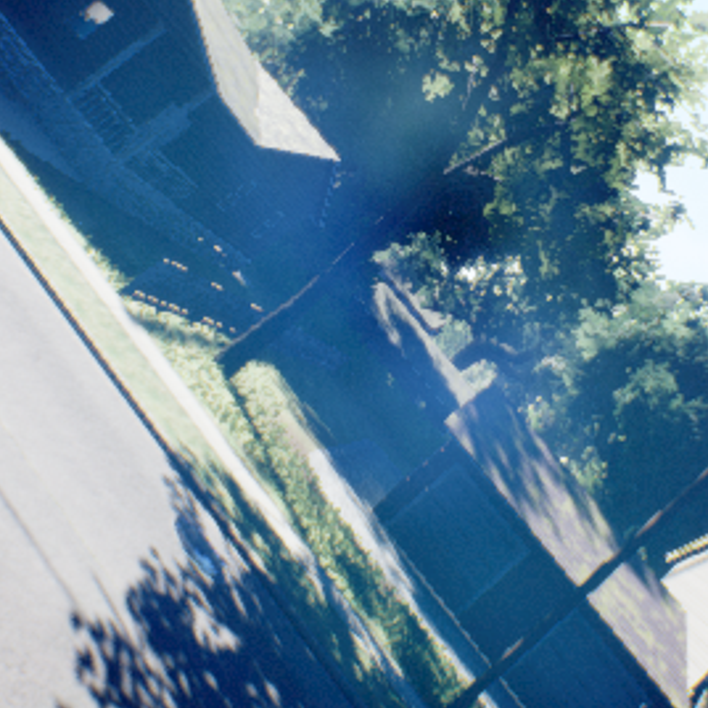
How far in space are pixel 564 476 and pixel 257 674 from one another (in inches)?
834

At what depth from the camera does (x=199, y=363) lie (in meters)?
21.0

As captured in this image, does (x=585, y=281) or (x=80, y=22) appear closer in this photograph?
(x=80, y=22)

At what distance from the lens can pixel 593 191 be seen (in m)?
49.7

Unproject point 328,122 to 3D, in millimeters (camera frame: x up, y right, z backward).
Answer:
(13684, -1330, -48257)

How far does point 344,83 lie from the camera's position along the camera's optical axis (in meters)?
50.4

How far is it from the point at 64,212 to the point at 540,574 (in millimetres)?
17261

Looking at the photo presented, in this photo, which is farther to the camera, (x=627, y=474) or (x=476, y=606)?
(x=627, y=474)

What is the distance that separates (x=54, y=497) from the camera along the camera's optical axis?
398 inches

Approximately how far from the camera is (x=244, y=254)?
1485 inches

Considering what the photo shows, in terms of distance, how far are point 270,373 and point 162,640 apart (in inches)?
760

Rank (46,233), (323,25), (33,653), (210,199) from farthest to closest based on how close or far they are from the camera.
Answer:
1. (323,25)
2. (210,199)
3. (46,233)
4. (33,653)

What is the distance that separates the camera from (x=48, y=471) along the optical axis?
1044cm

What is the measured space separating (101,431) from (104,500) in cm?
172

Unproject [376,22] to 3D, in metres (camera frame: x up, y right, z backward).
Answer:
(18.57, 1.31, -44.94)

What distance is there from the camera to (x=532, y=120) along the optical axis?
47.7 meters

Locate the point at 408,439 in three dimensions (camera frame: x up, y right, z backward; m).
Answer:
(-4.50, 3.32, -49.06)

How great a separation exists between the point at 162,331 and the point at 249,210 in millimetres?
14489

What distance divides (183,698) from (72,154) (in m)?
20.0

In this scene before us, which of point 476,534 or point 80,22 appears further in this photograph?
point 80,22

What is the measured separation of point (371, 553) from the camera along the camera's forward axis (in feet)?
74.8

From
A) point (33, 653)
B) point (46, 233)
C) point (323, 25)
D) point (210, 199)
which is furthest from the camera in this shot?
point (323, 25)

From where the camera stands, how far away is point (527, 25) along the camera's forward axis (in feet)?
63.0
